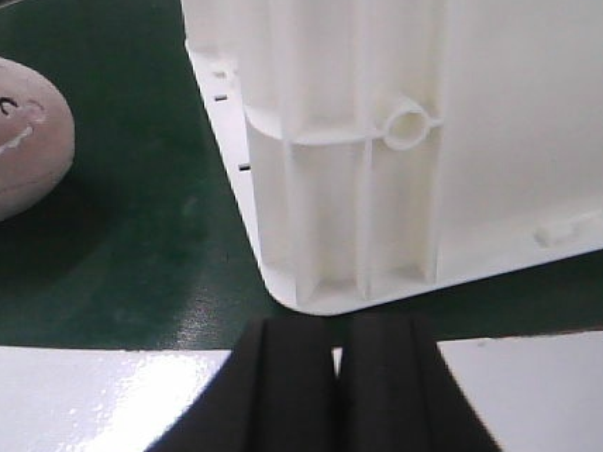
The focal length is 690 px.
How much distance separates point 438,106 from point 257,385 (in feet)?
0.536

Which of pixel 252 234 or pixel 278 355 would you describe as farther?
pixel 252 234

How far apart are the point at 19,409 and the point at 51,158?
0.119 metres

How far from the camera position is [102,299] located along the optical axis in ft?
1.000

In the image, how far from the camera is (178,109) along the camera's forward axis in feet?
1.392

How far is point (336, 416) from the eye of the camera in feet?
0.282

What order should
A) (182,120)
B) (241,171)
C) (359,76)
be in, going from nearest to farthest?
(359,76) → (241,171) → (182,120)

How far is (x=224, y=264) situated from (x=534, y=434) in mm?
150

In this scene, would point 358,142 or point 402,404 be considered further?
point 358,142

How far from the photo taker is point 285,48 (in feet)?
0.701

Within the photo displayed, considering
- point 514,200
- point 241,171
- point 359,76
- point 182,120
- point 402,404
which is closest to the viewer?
point 402,404

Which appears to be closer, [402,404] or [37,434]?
[402,404]

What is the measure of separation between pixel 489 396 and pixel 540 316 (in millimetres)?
53

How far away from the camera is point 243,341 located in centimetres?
10.2

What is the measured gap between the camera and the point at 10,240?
0.336m

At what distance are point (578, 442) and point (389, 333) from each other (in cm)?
15.9

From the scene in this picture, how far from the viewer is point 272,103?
0.771 feet

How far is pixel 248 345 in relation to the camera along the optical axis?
3.89 inches

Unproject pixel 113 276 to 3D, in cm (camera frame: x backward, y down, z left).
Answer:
(-31.4, 2.2, 8.3)

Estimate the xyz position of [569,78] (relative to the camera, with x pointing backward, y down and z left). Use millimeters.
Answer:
(-249, -54, -98)

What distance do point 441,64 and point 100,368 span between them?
0.537 ft

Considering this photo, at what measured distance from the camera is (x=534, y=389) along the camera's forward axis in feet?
0.798

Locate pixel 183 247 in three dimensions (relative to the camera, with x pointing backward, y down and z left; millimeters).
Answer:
(-327, 10, 54)
